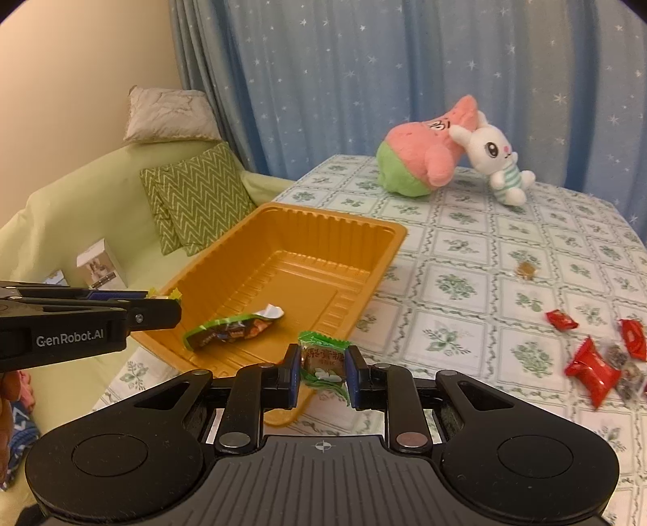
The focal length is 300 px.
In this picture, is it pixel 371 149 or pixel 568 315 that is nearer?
pixel 568 315

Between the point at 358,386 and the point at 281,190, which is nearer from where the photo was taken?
the point at 358,386

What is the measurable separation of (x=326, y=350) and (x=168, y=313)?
96 mm

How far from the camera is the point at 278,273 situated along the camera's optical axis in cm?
41.5

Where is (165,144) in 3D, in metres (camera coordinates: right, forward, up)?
(-0.673, 1.084, 0.583)

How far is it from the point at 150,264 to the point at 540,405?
1270 mm

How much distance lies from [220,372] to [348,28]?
0.989 metres

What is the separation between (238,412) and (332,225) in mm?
345

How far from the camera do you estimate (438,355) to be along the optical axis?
0.940ft

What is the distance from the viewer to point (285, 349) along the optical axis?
31.4 cm

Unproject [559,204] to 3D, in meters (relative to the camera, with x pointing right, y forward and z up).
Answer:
(0.515, 0.492, 0.163)

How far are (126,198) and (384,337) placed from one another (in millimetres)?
1178

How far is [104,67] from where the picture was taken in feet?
2.910

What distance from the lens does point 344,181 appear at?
635 mm

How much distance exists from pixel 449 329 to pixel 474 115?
1.386ft

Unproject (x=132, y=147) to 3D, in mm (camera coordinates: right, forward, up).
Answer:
(-801, 1001, 559)

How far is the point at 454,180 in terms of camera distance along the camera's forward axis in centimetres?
60.6

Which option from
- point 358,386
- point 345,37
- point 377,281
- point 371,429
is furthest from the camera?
point 345,37

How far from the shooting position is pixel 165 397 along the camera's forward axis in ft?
0.243

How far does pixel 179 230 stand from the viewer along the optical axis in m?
1.103

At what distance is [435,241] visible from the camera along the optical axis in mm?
427

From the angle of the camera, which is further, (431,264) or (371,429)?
(431,264)

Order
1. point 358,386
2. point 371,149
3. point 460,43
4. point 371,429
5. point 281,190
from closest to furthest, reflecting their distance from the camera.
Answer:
1. point 358,386
2. point 371,429
3. point 460,43
4. point 371,149
5. point 281,190
